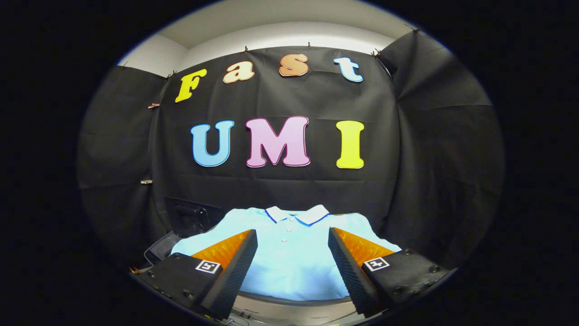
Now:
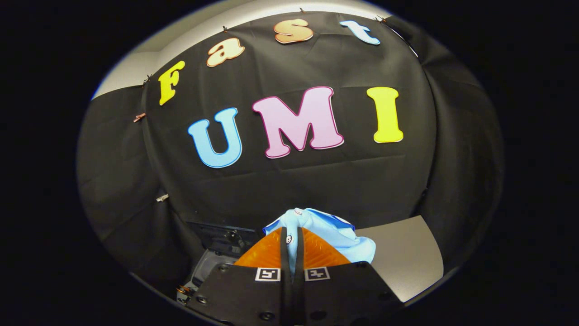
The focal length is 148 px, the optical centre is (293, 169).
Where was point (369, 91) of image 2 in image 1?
[338, 124]
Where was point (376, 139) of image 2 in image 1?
[338, 165]
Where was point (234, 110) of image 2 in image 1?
[231, 123]
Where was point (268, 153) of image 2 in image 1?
[249, 162]
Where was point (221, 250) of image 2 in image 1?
[185, 232]
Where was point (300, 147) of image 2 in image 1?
[274, 162]
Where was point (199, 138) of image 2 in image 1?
[197, 138]
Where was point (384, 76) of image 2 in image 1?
[355, 111]
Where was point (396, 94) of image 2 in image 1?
[362, 127]
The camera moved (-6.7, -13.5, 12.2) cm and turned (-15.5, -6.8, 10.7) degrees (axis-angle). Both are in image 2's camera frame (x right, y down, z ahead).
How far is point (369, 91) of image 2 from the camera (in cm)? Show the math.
Match in image 1: (338, 124)
Lens distortion: too large to triangulate
Depth ≈ 47.9 cm
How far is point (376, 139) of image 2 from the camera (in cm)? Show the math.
Match in image 1: (338, 165)
Lens distortion: too large to triangulate
Depth ≈ 56.4 cm
